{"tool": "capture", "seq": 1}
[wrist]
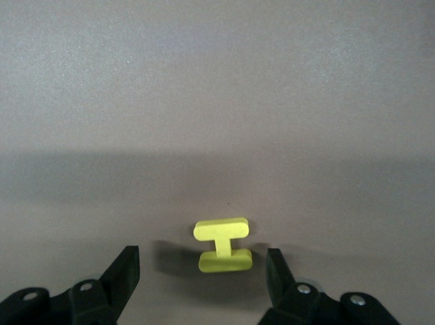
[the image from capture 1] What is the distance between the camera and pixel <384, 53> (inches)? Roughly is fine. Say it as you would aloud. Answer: five inches
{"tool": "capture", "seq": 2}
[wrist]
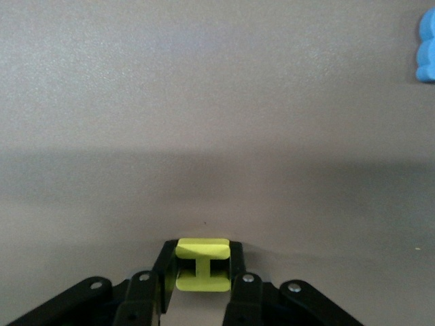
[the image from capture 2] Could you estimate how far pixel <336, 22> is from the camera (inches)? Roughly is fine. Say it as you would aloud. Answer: five inches
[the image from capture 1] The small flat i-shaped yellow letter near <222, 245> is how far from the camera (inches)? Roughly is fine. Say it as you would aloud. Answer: six inches
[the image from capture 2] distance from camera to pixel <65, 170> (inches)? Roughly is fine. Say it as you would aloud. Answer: six inches
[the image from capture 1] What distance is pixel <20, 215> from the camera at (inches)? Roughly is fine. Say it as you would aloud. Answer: six inches
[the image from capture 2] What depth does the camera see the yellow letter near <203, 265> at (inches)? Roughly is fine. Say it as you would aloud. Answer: six inches
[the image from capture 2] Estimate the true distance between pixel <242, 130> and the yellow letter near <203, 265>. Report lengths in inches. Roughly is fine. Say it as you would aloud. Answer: three inches
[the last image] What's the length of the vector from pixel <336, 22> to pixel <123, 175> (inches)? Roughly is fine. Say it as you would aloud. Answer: five inches
